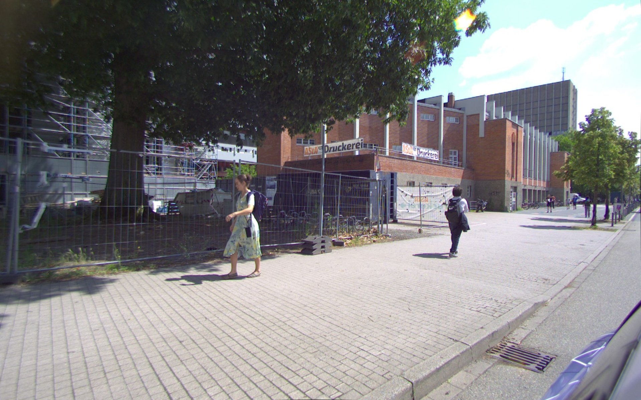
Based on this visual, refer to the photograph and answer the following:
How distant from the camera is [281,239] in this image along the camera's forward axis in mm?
9793

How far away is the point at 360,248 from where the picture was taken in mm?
8737

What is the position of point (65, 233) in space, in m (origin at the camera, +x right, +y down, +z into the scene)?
(-7.30, 1.05, 9.63)

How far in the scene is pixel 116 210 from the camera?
12.0m

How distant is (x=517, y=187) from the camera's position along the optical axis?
1398 inches

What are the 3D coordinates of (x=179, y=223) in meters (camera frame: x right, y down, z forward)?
(-5.05, 0.98, 12.25)

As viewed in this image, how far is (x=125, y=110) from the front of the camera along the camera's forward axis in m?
12.3

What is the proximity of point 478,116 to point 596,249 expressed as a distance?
27.7 metres

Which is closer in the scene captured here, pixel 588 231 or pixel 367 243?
pixel 367 243

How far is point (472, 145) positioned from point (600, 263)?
96.8 ft

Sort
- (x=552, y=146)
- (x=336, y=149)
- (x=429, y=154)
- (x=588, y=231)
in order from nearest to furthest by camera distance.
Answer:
1. (x=588, y=231)
2. (x=336, y=149)
3. (x=429, y=154)
4. (x=552, y=146)

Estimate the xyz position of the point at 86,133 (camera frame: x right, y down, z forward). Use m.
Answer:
(-15.43, -4.05, 22.30)

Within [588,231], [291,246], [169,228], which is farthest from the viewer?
[588,231]

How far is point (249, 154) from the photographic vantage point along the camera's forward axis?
45.5 metres

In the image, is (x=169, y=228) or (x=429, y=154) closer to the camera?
(x=169, y=228)

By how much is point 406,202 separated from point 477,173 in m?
20.5

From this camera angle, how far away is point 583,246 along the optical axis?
1032cm

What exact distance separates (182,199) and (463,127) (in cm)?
2899

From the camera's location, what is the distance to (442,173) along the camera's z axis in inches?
1143

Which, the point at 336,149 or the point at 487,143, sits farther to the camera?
the point at 487,143

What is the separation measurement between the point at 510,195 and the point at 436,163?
1086cm

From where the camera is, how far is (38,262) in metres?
6.05

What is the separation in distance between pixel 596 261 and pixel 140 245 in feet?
36.4
